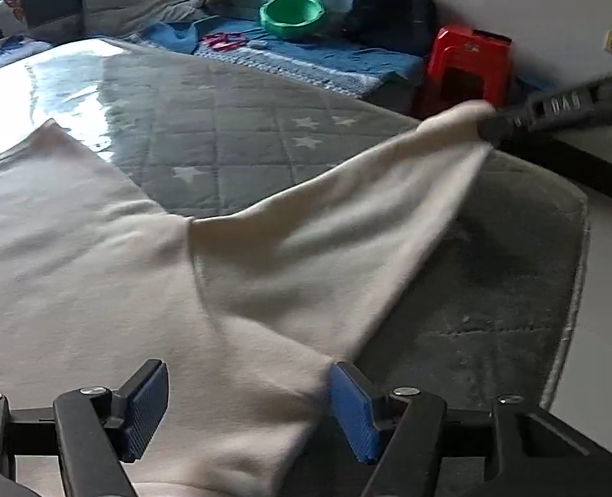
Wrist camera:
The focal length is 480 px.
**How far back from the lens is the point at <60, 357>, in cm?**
17.5 centimeters

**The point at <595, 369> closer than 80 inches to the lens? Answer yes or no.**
yes

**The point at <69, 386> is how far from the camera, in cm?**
16.5 centimeters

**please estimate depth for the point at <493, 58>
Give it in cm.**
152.3 centimeters

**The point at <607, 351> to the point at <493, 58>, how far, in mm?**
1045 millimeters

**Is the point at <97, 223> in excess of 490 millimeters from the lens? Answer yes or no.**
no

